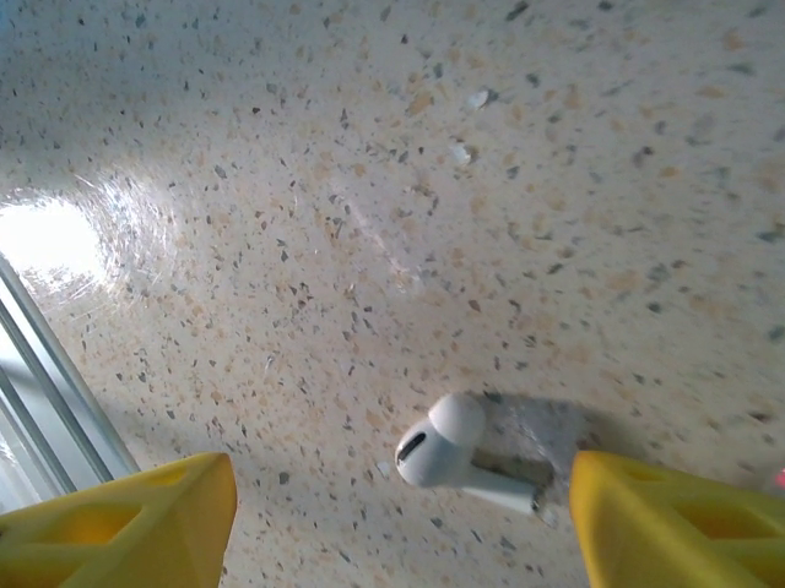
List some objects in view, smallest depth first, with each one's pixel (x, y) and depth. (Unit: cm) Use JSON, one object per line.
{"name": "white wireless earbud", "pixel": [438, 450], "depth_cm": 10.3}
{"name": "silver metal frame", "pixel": [50, 412], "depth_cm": 19.8}

